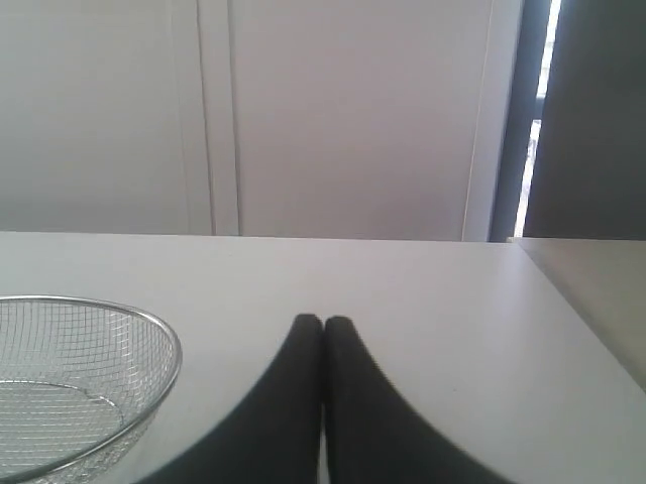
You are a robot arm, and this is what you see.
**Question:** I'm trying to figure out if the spot at (362, 277) or the spot at (607, 191) is closer to the camera. Which? Tell me briefly.
**Answer:** Closer: the spot at (362, 277)

**Question:** At what distance from the camera does the spot at (139, 198) appear? Round it. Tell me briefly.
**Answer:** Approximately 107 cm.

**Question:** Length of the straight line joining the spot at (290, 372) and the spot at (139, 198)? Round it. Tell me briefly.
**Answer:** approx 106 cm

**Question:** Seen from the camera, which is farther off, the spot at (153, 166) or the spot at (290, 372)? Tell me briefly.
**Answer:** The spot at (153, 166) is further away.

**Question:** the depth at the spot at (394, 200)? Round it. Tell me briefly.
**Answer:** 103 cm from the camera.

